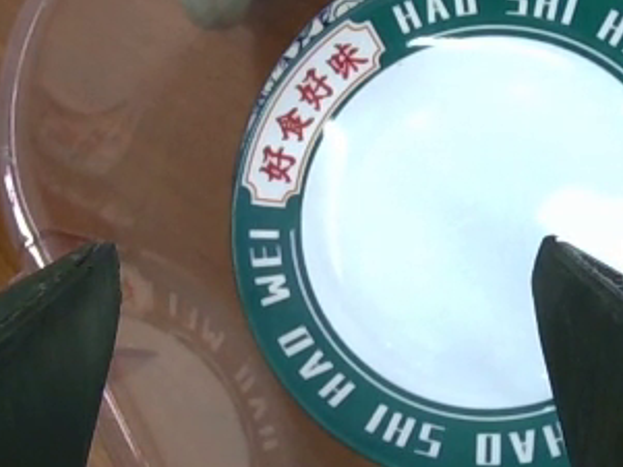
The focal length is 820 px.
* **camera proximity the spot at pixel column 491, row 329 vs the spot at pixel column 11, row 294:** The spot at pixel column 11, row 294
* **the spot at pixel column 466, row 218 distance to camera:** 32cm
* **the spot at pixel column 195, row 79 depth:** 43cm
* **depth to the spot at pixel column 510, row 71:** 32cm
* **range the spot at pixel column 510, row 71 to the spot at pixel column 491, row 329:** 10cm
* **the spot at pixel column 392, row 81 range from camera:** 34cm
